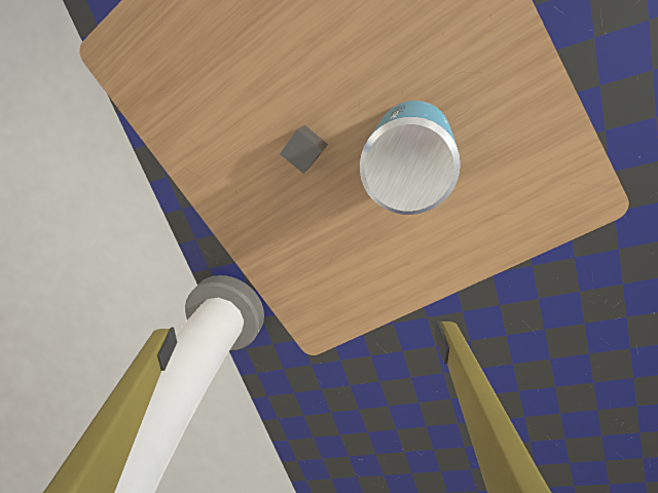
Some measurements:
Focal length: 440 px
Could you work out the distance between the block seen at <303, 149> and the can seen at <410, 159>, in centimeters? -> roughly 13.5 cm
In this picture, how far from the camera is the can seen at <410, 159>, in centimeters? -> Somewhere near 28.7 cm.
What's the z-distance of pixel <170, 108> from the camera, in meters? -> 0.434 m or so.
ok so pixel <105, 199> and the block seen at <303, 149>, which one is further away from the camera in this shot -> I think pixel <105, 199>.
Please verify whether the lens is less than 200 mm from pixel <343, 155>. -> no
